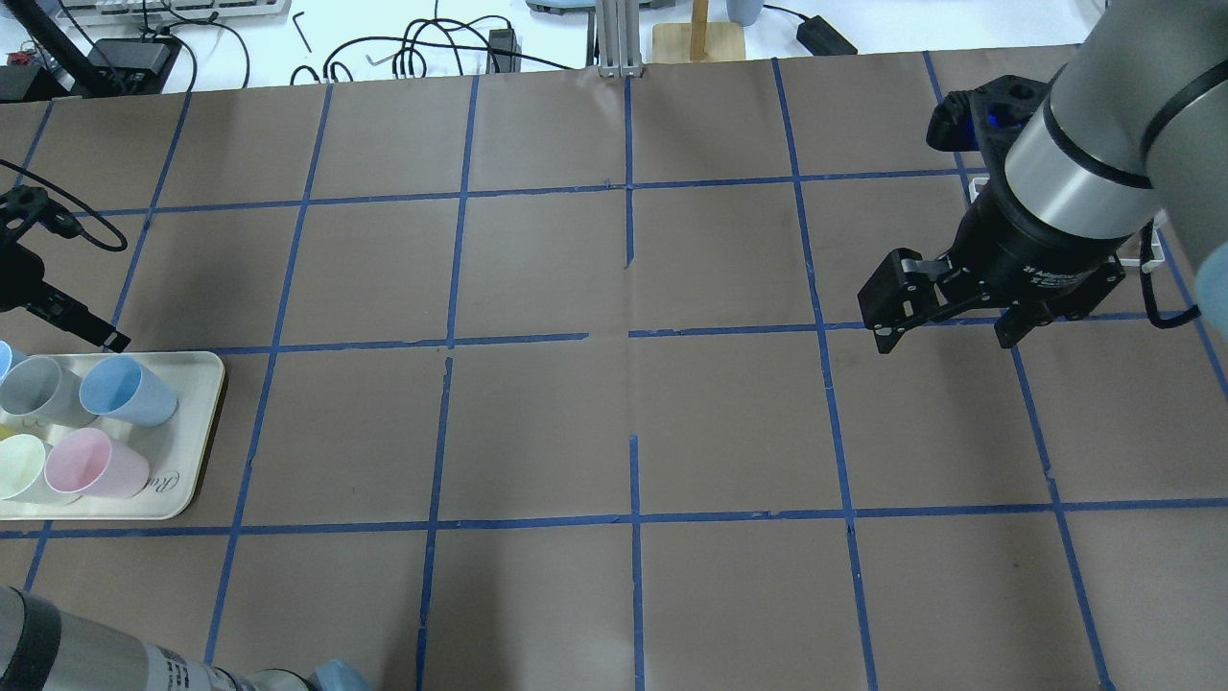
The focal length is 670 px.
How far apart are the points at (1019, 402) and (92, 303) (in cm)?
125.0
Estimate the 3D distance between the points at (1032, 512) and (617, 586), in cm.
48.3
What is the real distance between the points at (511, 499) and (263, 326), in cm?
43.2
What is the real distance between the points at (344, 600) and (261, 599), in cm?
9.7
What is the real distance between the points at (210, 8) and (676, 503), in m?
1.28
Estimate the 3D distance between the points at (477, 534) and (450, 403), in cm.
17.1
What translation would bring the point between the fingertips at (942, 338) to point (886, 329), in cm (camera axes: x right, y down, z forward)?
-5.4, -0.6, -3.1
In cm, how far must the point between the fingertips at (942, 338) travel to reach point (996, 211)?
16.4
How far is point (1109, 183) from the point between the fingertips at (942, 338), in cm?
21.5
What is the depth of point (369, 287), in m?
0.94
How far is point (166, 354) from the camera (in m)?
0.90
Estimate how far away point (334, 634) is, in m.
0.75
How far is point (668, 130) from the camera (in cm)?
102.8
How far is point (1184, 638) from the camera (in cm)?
70.9
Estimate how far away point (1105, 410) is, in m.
0.81
